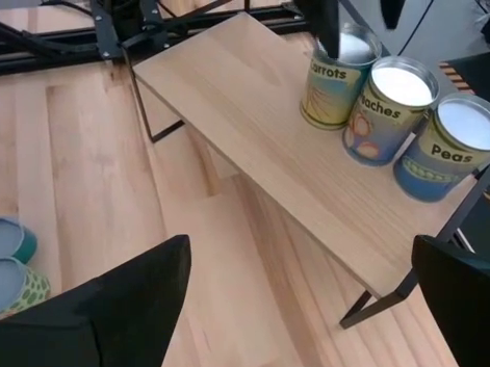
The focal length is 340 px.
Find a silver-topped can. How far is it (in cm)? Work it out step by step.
Pixel: (336, 74)
Edge pixels: (311, 122), (359, 26)
Size in pixels = √((359 - 311)² + (122 - 26)²) = 107 px
Actual size ≈ 11.6 cm
Distance = focal length × actual size / size in pixels = 340 × 11.6 / 107 = 36.9 cm
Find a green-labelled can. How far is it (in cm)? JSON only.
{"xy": [3, 287], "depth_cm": 36.4}
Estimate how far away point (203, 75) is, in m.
0.43
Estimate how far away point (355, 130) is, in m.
0.37
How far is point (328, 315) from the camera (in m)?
0.44
